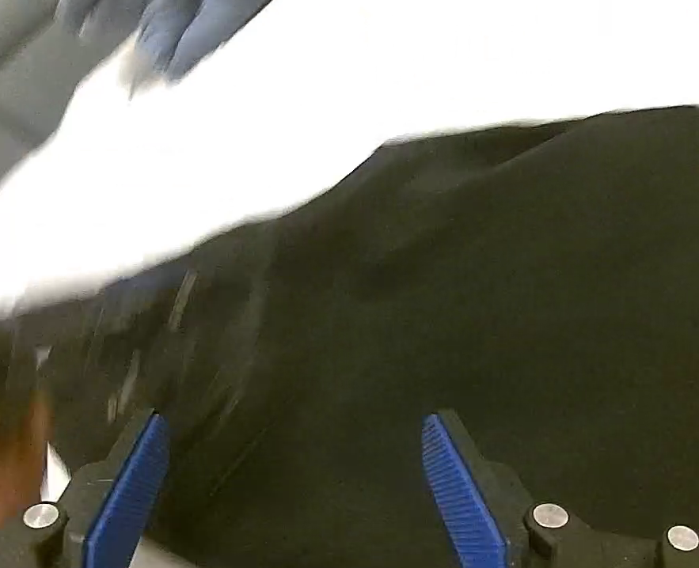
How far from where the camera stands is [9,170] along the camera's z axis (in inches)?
63.55

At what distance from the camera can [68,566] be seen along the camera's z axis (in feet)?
0.193

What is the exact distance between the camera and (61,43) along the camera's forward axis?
67.59 inches

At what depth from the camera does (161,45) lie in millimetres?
1028

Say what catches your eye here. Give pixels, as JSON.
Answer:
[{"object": "pants", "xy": [507, 321]}]

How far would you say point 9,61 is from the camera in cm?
156.7
